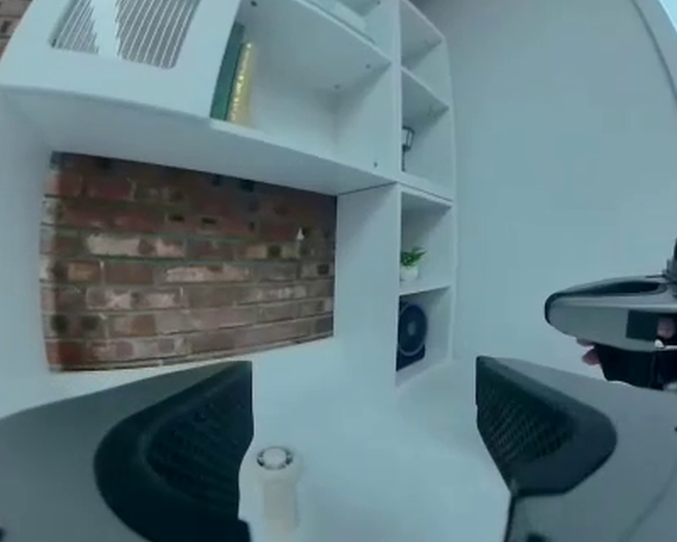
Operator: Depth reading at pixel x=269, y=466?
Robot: Approximately 15.2 in.
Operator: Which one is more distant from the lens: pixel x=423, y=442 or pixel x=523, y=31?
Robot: Pixel x=523, y=31.
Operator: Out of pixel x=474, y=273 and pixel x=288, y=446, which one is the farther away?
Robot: Pixel x=474, y=273.
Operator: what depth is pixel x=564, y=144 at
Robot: Approximately 20.7 in.
